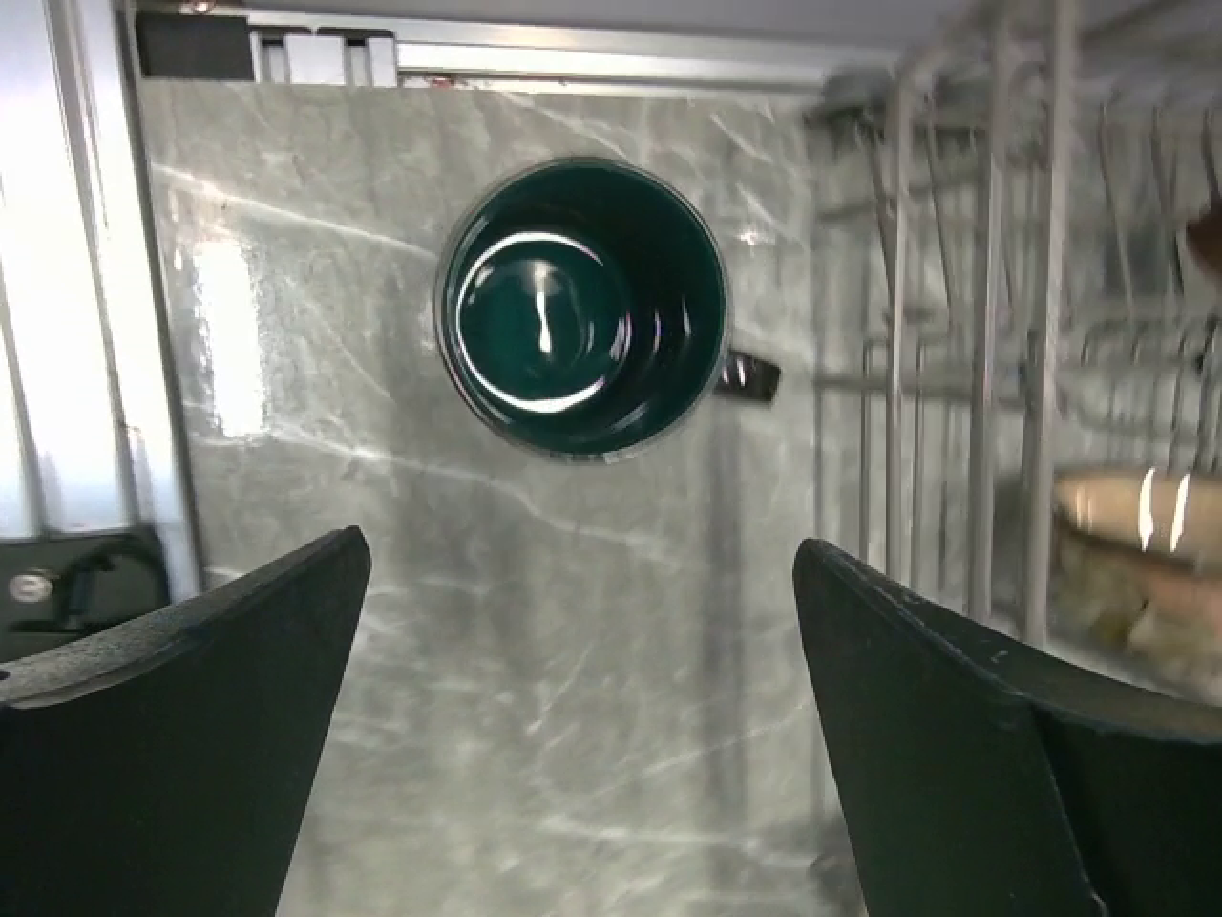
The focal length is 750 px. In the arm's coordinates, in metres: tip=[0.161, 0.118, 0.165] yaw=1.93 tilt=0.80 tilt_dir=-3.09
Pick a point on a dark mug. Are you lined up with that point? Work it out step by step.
Dark mug: at (583, 295)
Where the gripper would land if it went straight down: (478, 456)
Offset right in the picture: about 0.041 m
Offset up in the picture: about 0.065 m
Picture right, in the arm's axes = (cos(yaw), sin(yaw)) = (cos(1.93), sin(1.93)) = (-0.352, 0.936)
Picture up, in the arm's axes = (-sin(yaw), cos(yaw)) = (-0.936, -0.352)
Move = offset right * picture right + offset up * picture up = 0.041 * (-0.352, 0.936) + 0.065 * (-0.936, -0.352) = (-0.075, 0.015) m
Goal = tip + move = (0.161, 0.118) + (-0.075, 0.015) = (0.086, 0.133) m
Distance to move = sqrt((-0.075)^2 + 0.015^2) = 0.076 m
Lined up (within 0.02 m)? 0.076 >= 0.02, so no
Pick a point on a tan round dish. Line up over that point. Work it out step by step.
Tan round dish: at (1138, 530)
Where the gripper would land if it went straight down: (478, 456)
Offset right in the picture: about 0.240 m
Offset up in the picture: about -0.023 m
Picture right, in the arm's axes = (cos(yaw), sin(yaw)) = (cos(1.93), sin(1.93)) = (-0.352, 0.936)
Picture up, in the arm's axes = (-sin(yaw), cos(yaw)) = (-0.936, -0.352)
Move = offset right * picture right + offset up * picture up = 0.240 * (-0.352, 0.936) + (-0.023) * (-0.936, -0.352) = (-0.063, 0.233) m
Goal = tip + move = (0.161, 0.118) + (-0.063, 0.233) = (0.098, 0.351) m
Distance to move = sqrt((-0.063)^2 + 0.233^2) = 0.241 m
Lined up already (within 0.02 m)? 0.241 >= 0.02, so no
